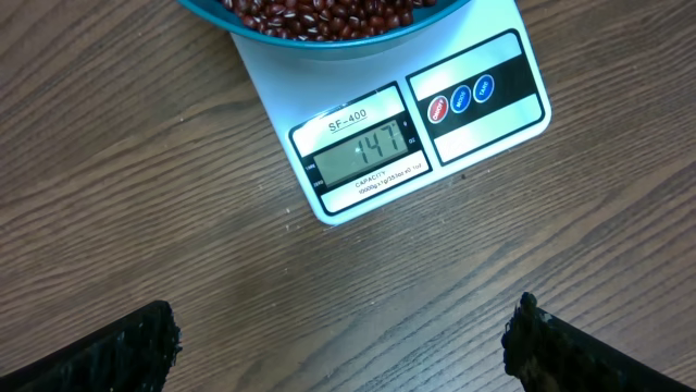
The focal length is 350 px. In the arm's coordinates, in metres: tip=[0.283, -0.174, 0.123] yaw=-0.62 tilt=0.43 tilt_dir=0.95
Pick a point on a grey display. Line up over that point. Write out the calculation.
Grey display: pixel (362, 149)
Where the gripper would land: (348, 244)
Offset right in the image: about 0.008 m
Offset up in the image: about 0.059 m
Image right, in the arm's axes = (cos(yaw), sin(yaw)) = (cos(-0.62), sin(-0.62)) = (0.814, -0.581)
Image up, in the arm's axes = (-sin(yaw), cos(yaw)) = (0.581, 0.814)
Move = offset right * image right + offset up * image up = 0.008 * (0.814, -0.581) + 0.059 * (0.581, 0.814) = (0.041, 0.043) m
Goal = tip + move = (0.283, -0.174) + (0.041, 0.043) = (0.324, -0.131) m
Length of the move = sqrt(0.041^2 + 0.043^2) = 0.059 m
Lined up before moving (within 0.02 m)? 0.059 >= 0.02, so no
